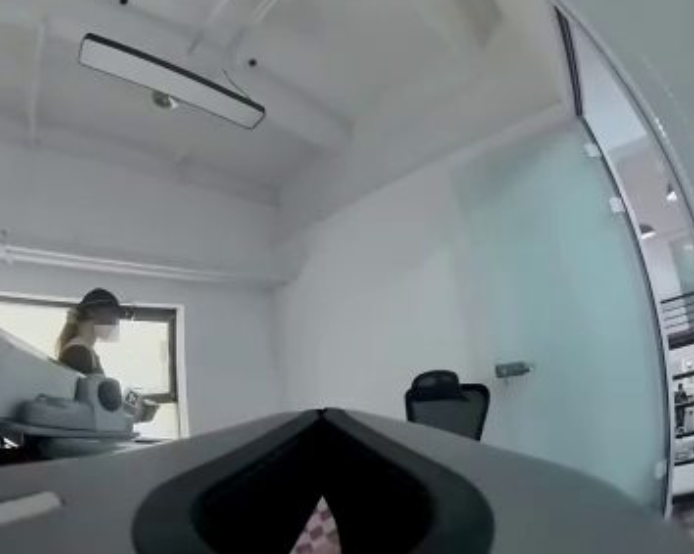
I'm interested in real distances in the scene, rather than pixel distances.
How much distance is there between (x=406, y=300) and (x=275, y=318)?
1.718 m

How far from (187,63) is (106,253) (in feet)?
4.979

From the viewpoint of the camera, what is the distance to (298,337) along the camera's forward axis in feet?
9.754

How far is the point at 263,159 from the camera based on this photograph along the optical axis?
3.017 meters

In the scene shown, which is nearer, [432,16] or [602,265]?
[602,265]

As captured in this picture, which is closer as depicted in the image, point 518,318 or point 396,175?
point 518,318

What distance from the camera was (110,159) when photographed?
85.07 inches

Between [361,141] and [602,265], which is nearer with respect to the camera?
[602,265]

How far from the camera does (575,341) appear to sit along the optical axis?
55.98 inches

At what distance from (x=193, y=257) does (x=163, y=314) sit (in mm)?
705

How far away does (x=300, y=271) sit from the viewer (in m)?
3.085

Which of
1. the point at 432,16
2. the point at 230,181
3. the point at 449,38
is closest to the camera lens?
the point at 432,16

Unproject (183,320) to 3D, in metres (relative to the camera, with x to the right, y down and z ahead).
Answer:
(-1.627, 0.445, 2.659)

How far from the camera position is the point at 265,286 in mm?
3307

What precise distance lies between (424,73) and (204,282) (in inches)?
119.72

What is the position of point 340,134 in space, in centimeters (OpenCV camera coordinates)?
(-5.9, -144.3, 275.1)

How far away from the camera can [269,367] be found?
3.176 m

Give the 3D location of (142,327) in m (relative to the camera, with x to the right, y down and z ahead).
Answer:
(-2.055, 0.536, 2.548)

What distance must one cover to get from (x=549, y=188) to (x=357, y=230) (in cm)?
156.7

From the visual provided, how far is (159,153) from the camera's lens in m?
2.523

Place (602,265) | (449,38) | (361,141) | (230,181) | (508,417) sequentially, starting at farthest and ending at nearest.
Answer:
(230,181), (361,141), (449,38), (508,417), (602,265)

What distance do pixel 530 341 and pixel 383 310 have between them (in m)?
1.102

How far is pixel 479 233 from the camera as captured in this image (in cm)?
187.9
